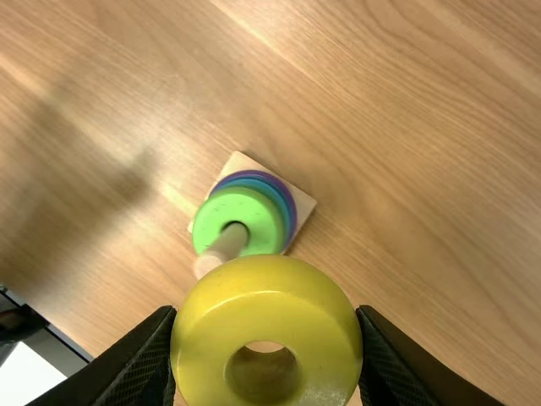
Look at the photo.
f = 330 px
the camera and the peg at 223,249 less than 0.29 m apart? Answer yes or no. yes
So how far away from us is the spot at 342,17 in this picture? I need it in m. 0.288 m
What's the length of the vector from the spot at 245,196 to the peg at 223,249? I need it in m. 0.040 m
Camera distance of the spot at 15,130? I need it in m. 0.311 m
